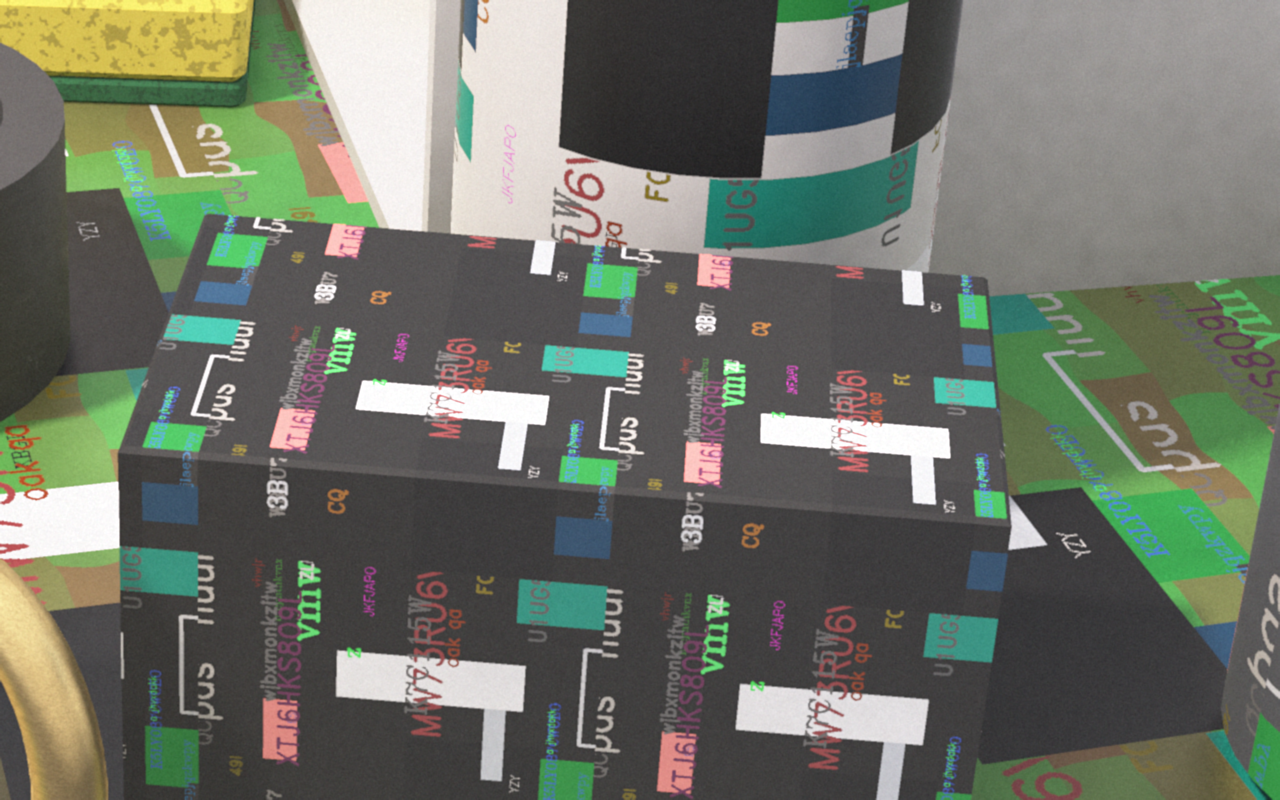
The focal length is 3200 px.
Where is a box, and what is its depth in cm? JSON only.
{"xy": [557, 524], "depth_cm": 45.3}
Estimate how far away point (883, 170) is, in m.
0.55
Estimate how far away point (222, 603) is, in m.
0.46
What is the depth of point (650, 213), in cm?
53.8
